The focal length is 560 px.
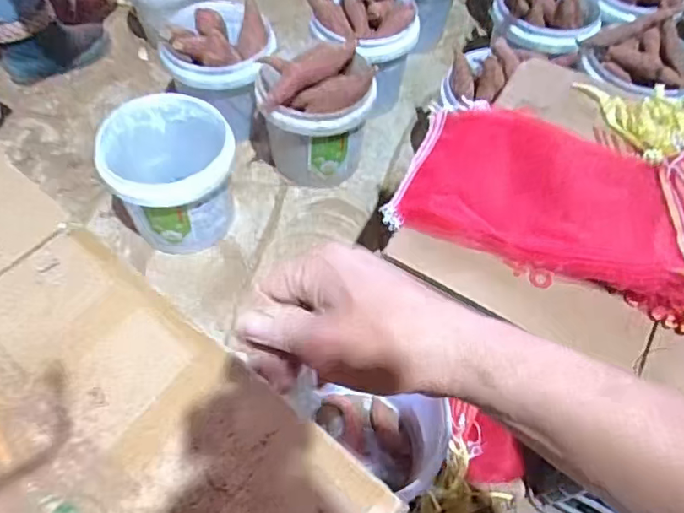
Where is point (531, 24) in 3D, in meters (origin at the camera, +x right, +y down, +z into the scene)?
(0.394, -0.482, 1.160)

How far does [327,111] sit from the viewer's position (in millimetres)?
962

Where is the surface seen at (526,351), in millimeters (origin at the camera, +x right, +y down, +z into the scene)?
(82, 42, 248)

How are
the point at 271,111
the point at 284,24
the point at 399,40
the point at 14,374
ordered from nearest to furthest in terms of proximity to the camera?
the point at 14,374 < the point at 271,111 < the point at 399,40 < the point at 284,24

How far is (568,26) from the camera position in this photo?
1146mm

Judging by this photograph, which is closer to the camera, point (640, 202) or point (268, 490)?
point (268, 490)

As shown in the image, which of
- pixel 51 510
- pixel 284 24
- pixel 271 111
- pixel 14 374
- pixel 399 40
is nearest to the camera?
pixel 51 510

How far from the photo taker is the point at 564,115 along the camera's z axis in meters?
0.82

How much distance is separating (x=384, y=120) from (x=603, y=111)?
0.51 m

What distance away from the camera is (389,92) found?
3.964 feet

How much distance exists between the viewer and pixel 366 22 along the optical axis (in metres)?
1.07

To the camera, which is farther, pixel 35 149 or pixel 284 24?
pixel 284 24

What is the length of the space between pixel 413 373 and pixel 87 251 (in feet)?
1.55

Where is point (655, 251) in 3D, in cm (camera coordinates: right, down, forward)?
(34.8, -0.6, 61.9)

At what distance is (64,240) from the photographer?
2.028 ft

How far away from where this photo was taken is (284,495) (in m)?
0.48

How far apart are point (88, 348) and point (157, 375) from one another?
7.6 centimetres

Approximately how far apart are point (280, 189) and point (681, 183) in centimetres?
67.6

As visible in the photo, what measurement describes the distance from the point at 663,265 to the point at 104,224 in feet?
2.95

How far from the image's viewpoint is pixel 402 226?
666 millimetres

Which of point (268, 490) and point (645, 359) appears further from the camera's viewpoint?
point (645, 359)

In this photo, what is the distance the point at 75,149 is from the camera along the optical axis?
1.15 m

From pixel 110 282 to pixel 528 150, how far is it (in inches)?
20.93
